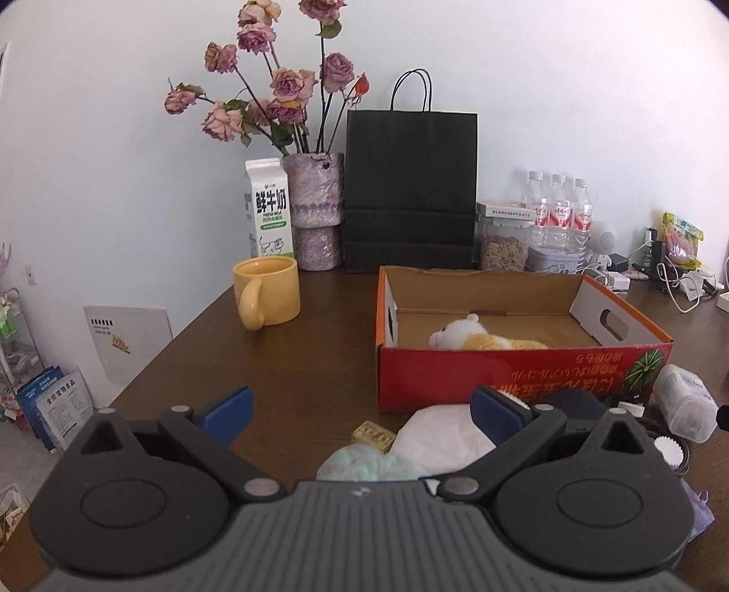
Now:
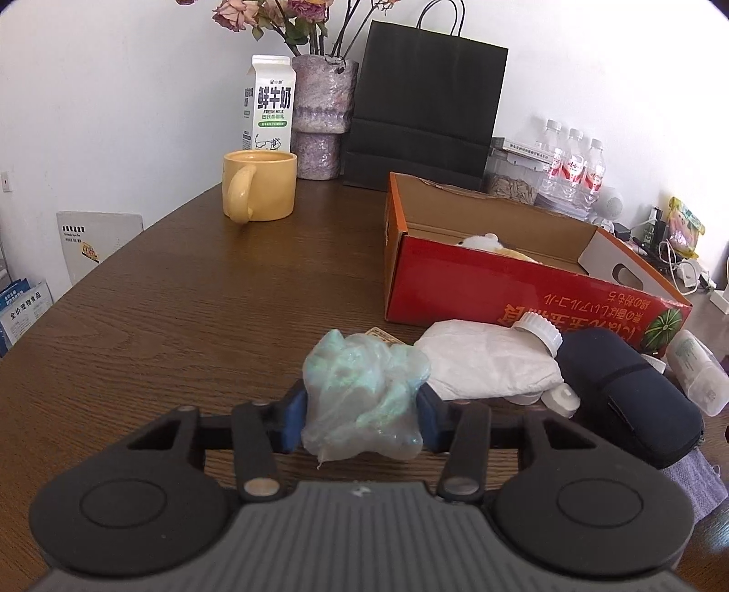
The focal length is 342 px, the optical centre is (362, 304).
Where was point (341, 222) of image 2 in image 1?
[344, 316]
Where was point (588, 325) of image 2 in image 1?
[562, 387]
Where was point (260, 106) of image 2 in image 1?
[259, 210]
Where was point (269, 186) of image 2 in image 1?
[274, 295]
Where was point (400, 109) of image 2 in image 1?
[387, 194]
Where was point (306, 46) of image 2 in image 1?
[293, 145]
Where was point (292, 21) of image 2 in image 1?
[275, 121]
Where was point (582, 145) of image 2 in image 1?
[567, 188]
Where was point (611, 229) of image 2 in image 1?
[607, 264]
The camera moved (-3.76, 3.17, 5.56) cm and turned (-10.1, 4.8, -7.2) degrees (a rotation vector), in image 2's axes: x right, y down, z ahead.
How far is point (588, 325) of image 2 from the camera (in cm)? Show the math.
Same point in image 1: (562, 387)
Lens distortion: too large to triangulate
Depth: about 24.7 cm
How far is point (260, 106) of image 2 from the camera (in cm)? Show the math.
Same point in image 1: (259, 210)
Lens distortion: too large to triangulate
Depth: about 47.9 cm
